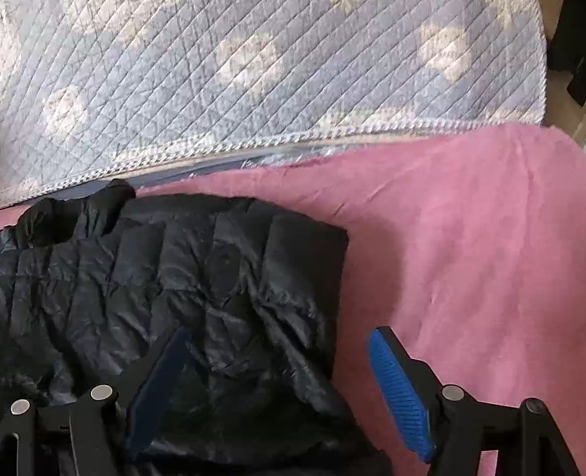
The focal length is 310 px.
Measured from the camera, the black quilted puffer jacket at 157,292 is 23 centimeters away.
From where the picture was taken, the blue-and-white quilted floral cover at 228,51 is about 35 centimeters away.
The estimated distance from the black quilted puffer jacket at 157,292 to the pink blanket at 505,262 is 32 centimeters.
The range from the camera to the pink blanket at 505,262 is 26 centimeters.
